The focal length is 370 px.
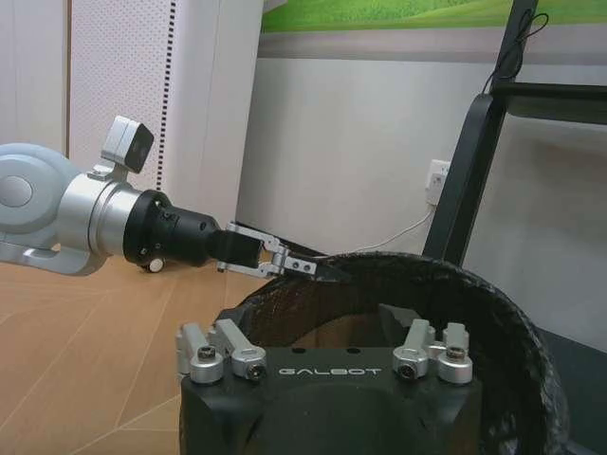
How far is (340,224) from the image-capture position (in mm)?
1230

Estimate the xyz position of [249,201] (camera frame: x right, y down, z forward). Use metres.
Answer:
(-0.192, -0.114, 1.455)

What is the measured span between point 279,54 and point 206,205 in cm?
61.6

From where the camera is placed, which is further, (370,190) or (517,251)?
(370,190)

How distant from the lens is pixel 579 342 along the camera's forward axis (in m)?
0.877

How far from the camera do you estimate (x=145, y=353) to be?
2.317 ft

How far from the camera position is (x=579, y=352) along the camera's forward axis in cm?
81.2

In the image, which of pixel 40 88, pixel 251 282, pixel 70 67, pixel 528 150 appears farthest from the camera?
pixel 40 88

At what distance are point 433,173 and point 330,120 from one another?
385 millimetres

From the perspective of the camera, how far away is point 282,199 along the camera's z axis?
4.474 feet

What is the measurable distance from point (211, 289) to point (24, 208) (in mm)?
720

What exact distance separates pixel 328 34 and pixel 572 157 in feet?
2.560

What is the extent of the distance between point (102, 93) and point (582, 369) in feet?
4.542

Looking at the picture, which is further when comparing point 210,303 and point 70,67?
point 70,67

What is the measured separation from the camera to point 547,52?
0.858 meters

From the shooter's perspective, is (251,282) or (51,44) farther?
(51,44)

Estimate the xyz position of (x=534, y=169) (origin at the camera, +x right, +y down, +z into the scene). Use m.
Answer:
(0.573, -0.150, 0.897)

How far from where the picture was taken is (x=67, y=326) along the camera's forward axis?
74.4 centimetres

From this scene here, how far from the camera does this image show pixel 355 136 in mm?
1166

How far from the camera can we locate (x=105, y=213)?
0.329 metres

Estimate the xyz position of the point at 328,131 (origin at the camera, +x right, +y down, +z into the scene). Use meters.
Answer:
(0.097, -0.326, 1.220)

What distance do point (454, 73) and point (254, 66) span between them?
562 mm

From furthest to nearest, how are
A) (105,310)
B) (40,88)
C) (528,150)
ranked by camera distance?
(40,88) > (528,150) > (105,310)
